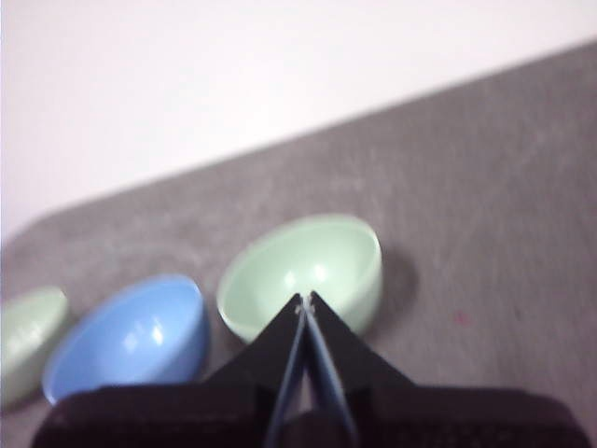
Advance the TCP 50 centimetres along its approach direction: would it remain short of the top green bowl at 326,254?
No

Is the gripper lined up with the top green bowl at 326,254 to within 5 centimetres?
No

Give the depth of the blue bowl at 147,335 relative to the camera.
41.8 centimetres

pointing at the blue bowl at 147,335: required horizontal and vertical move
Left: 15.6 centimetres / down: 18.3 centimetres

